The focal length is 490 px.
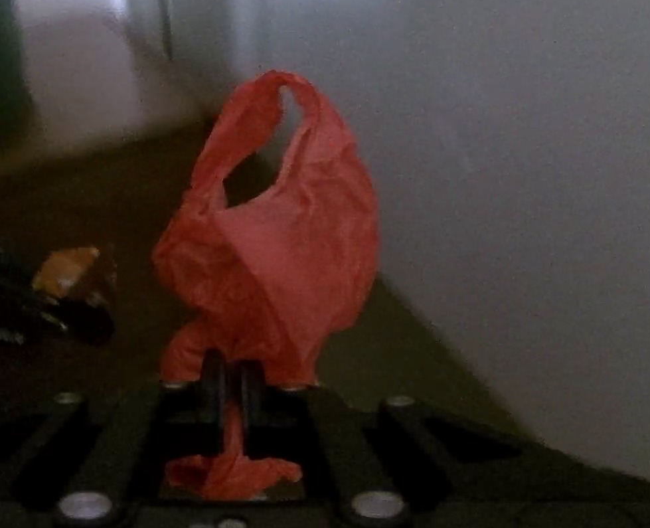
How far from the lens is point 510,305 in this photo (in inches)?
13.40

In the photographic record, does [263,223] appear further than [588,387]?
No

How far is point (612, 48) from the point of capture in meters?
0.214

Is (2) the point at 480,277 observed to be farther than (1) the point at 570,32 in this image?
Yes

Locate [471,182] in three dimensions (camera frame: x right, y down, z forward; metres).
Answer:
(0.099, -0.053, 0.333)

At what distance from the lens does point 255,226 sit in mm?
120

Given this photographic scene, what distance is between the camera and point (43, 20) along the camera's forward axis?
63.2 cm

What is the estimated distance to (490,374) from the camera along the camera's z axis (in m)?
0.379

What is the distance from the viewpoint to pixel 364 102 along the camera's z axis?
1.280ft

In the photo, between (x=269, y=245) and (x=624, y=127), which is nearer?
(x=269, y=245)

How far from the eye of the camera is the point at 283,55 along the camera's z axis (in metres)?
0.458

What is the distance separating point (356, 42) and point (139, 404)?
347 mm

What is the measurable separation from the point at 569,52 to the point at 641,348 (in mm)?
167

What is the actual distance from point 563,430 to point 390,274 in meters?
0.198

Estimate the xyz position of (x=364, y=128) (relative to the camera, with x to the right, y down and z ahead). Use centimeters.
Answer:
(3.4, -10.7, 40.3)

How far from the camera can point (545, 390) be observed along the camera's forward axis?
1.098 ft

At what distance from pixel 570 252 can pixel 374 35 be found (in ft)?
0.668
